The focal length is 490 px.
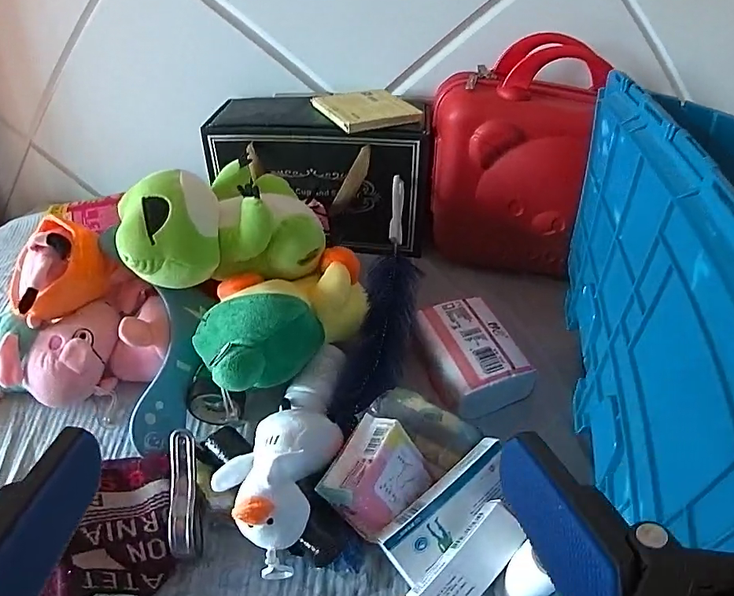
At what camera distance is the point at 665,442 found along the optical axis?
216 millimetres

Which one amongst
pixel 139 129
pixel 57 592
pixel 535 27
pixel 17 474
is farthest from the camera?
pixel 139 129

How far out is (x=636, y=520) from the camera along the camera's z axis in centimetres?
22.2

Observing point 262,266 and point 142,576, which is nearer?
point 142,576

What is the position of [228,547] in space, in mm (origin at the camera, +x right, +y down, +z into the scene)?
(-110, 211, 357)

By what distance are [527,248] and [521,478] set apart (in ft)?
1.659

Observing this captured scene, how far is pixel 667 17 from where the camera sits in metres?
0.497

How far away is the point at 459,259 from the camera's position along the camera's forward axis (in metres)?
0.623

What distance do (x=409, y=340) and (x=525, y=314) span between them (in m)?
0.179

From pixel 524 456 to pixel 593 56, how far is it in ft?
1.654

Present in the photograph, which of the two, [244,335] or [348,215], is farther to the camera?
[348,215]

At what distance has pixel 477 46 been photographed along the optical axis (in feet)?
1.885

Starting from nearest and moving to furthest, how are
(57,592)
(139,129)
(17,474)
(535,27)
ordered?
(57,592) < (17,474) < (535,27) < (139,129)

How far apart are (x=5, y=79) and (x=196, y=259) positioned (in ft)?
2.057

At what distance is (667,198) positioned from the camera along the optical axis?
24.6 centimetres

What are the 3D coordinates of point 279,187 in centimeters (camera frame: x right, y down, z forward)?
(-9.2, -11.8, 50.3)

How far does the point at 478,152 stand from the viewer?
507mm

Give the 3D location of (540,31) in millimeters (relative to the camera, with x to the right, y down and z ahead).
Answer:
(244, -349, 548)

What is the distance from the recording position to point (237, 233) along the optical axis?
41.1cm

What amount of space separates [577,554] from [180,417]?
402 millimetres

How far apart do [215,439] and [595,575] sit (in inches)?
14.39

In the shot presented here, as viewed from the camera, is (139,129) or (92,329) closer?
(92,329)

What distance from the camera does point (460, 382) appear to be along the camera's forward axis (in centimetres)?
43.6
